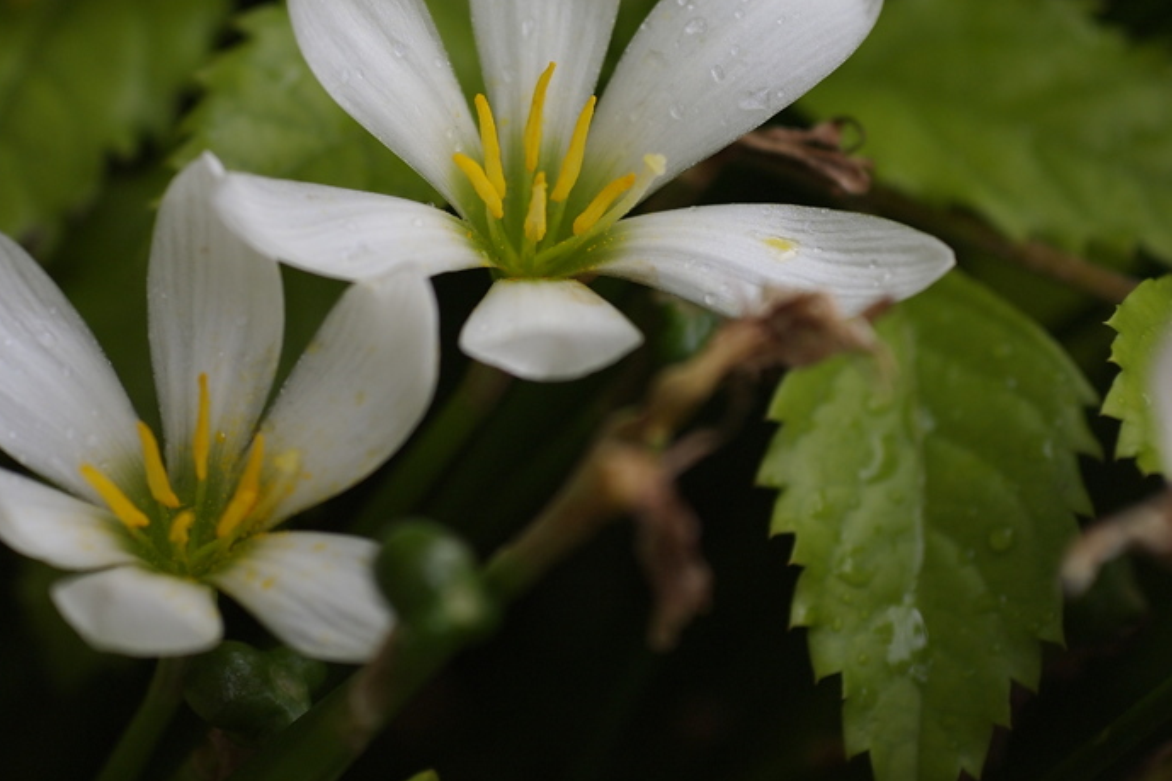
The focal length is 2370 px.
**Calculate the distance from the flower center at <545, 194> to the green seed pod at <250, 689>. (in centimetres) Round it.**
approximately 4 cm

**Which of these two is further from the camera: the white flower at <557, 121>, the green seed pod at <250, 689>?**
the white flower

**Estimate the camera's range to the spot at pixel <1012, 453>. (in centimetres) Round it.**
approximately 18 cm

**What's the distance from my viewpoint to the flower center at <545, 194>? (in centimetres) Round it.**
approximately 17 cm

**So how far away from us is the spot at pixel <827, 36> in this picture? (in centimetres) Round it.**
approximately 16 cm

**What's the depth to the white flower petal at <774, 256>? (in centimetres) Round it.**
approximately 15 cm

